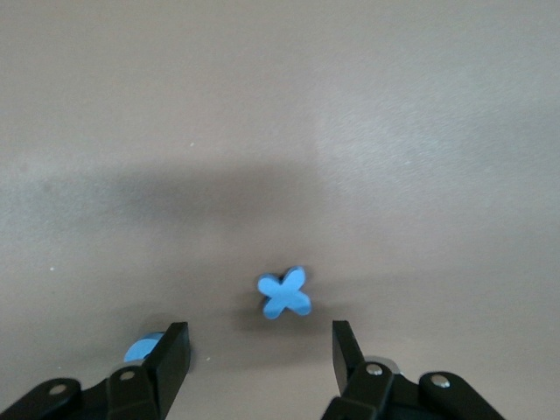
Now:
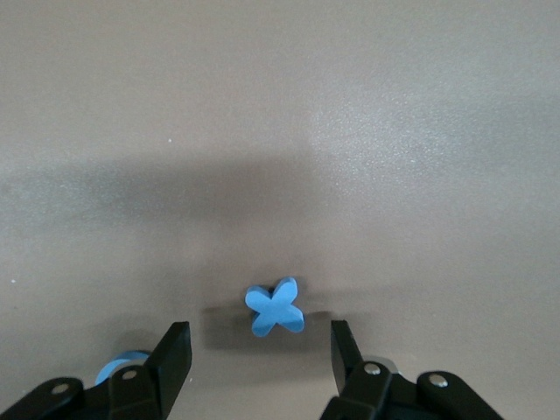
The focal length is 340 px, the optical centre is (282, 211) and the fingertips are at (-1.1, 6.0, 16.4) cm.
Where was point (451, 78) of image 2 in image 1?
[442, 89]
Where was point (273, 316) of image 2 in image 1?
[283, 301]
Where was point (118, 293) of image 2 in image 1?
[144, 280]
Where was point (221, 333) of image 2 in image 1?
[236, 316]
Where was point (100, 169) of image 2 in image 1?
[129, 169]
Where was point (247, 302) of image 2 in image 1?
[259, 288]
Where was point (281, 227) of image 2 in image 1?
[289, 221]
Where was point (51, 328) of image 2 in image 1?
[84, 311]
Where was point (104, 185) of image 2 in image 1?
[133, 184]
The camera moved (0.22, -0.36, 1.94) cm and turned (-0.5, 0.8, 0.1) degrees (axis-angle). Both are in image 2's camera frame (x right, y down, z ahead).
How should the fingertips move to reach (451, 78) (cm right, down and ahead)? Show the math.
Same point in image 1: (442, 89)
Lens distortion: small, but the parallax is too slight for a reliable depth
Depth ~ 14.9 cm
Right of the camera = (x - centre x) * depth / focal length = (451 - 282) * 14.9 / 340 = 7.4 cm
Down from the camera = (y - centre y) * depth / focal length = (78 - 211) * 14.9 / 340 = -5.8 cm
From the fingertips = (right, down, depth) - fingertips = (7.4, -5.8, 14.9) - (-1.1, 6.0, 16.4) = (8.5, -11.8, -1.5) cm
Would closing now pinch that exact spot? no
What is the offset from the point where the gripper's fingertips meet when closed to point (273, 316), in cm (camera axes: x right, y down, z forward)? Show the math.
Same point in image 1: (283, 301)
Lens distortion: small
Corrected for the turn = (283, 301) rotated by (0.5, -0.8, -0.1) degrees = (278, 298)
Disparity in y = 298 - 316 = -18 px
Pixels from centre = 298 - 211 = 87 px
Depth = (focal length * move down - pixels from centre * move ahead) / disparity = (340 * (-0.36) - 87 * 1.94) / (-18) = (-122.4 - 168.78) / (-18) = -291.18 / (-18) = 16.2 cm
Right of the camera = (x - centre x) * depth / focal length = (273 - 282) * 16.2 / 340 = -0.4 cm
Down from the camera = (y - centre y) * depth / focal length = (316 - 211) * 16.2 / 340 = 5.0 cm
From the fingertips = (right, down, depth) - fingertips = (-0.4, 5.0, 16.2) - (-1.1, 6.0, 16.4) = (0.7, -1.0, -0.2) cm
Would closing now pinch that exact spot? yes
